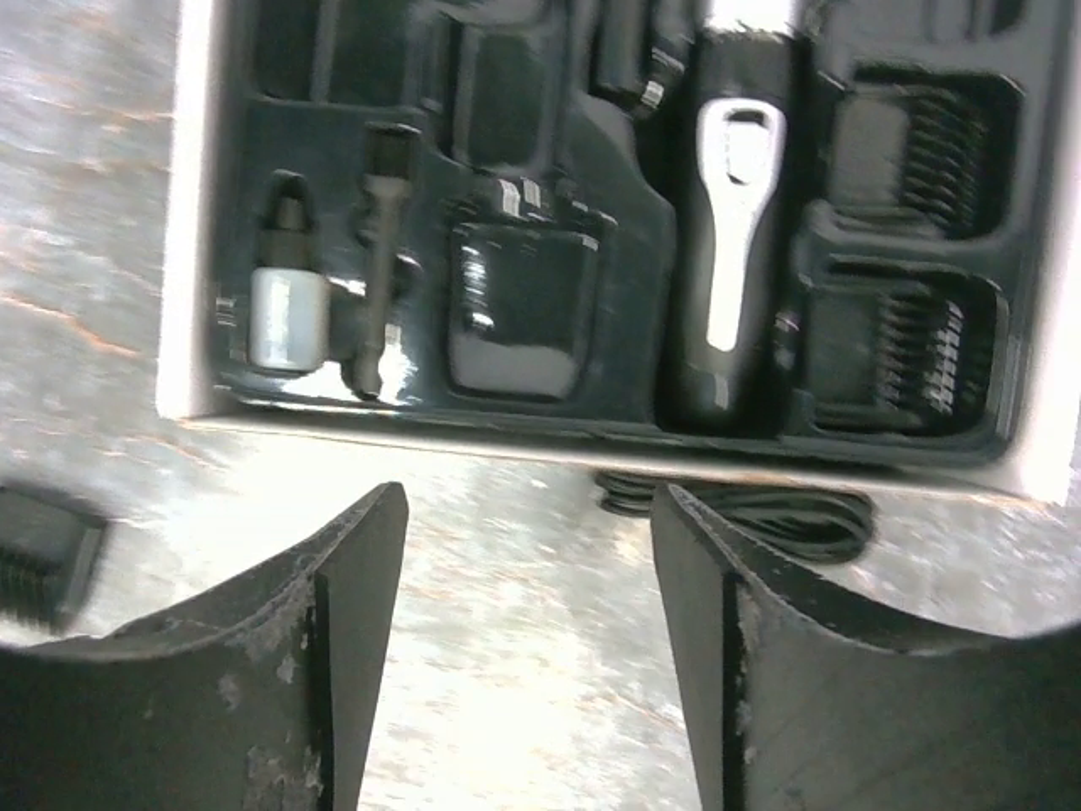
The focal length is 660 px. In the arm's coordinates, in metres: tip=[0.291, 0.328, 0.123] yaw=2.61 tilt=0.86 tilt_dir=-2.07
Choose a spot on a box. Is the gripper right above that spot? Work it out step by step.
Box: at (195, 203)
Where the gripper would land: (536, 474)
Gap right in the picture ≈ -0.103 m
Gap up in the picture ≈ 0.083 m
Picture right, in the arm's axes = (cos(yaw), sin(yaw)) = (cos(2.61), sin(2.61)) = (-0.862, 0.507)
Picture up, in the arm's axes = (-sin(yaw), cos(yaw)) = (-0.507, -0.862)
Move = gap right · picture right + gap up · picture up = -0.103 · (-0.862, 0.507) + 0.083 · (-0.507, -0.862) = (0.047, -0.124) m
New position = tip + move = (0.291, 0.328) + (0.047, -0.124) = (0.338, 0.204) m
Length of the move = √(0.047² + (-0.124)²) = 0.133 m
Lined up (within 0.02 m)? 0.133 ≥ 0.02, so no
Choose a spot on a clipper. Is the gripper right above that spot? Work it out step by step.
Clipper: at (730, 254)
Where the gripper would land: (536, 474)
Gap right in the picture ≈ 0.061 m
Gap up in the picture ≈ 0.068 m
Picture right, in the arm's axes = (cos(yaw), sin(yaw)) = (cos(2.61), sin(2.61)) = (-0.862, 0.507)
Picture up, in the arm's axes = (-sin(yaw), cos(yaw)) = (-0.507, -0.862)
Move = gap right · picture right + gap up · picture up = 0.061 · (-0.862, 0.507) + 0.068 · (-0.507, -0.862) = (-0.087, -0.028) m
New position = tip + move = (0.291, 0.328) + (-0.087, -0.028) = (0.204, 0.300) m
Length of the move = √((-0.087)² + (-0.028)²) = 0.091 m
Lined up (within 0.02 m)? 0.091 ≥ 0.02, so no
